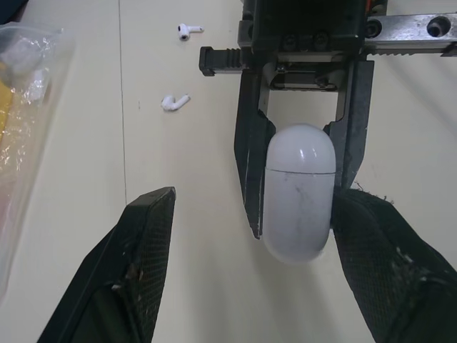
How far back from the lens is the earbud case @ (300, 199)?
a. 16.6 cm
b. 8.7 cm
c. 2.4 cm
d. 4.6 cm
b
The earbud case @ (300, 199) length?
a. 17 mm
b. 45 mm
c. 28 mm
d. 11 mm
b
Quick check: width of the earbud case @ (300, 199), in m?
0.022 m
